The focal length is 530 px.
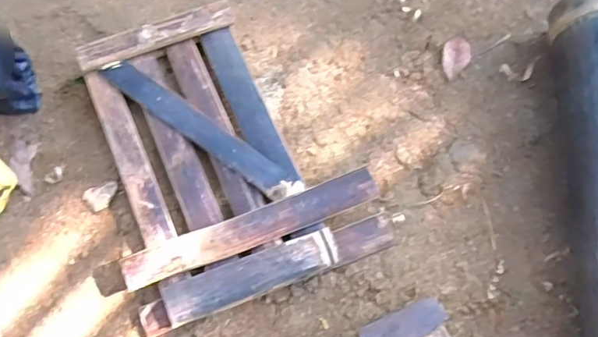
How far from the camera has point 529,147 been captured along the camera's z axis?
67.3 centimetres

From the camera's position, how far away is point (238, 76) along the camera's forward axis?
63.8cm

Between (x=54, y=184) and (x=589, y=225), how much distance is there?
58.2 cm

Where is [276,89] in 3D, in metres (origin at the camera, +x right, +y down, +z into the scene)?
(-0.030, -0.099, 0.668)

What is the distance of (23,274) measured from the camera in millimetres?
562

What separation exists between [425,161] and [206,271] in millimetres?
286

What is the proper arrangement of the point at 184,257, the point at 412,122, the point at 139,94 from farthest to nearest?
the point at 412,122, the point at 139,94, the point at 184,257

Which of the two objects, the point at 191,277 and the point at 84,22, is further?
the point at 84,22

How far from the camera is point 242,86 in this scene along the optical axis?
63.5 cm

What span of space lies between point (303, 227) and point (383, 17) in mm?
318

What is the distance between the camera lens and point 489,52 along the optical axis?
0.716 meters

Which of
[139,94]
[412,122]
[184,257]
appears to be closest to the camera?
[184,257]

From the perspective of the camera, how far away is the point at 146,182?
584 millimetres

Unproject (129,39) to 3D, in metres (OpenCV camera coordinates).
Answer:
(-0.205, -0.156, 0.623)

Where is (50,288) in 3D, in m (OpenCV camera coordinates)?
(-0.280, 0.135, 0.564)

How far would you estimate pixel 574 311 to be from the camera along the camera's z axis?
594 mm

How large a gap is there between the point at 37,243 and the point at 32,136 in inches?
5.55

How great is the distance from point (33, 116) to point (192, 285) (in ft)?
1.019

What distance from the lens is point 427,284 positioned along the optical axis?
601 mm

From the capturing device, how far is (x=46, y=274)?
1.863 ft

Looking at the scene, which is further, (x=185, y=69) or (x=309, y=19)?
(x=309, y=19)

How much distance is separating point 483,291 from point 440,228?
0.261 feet
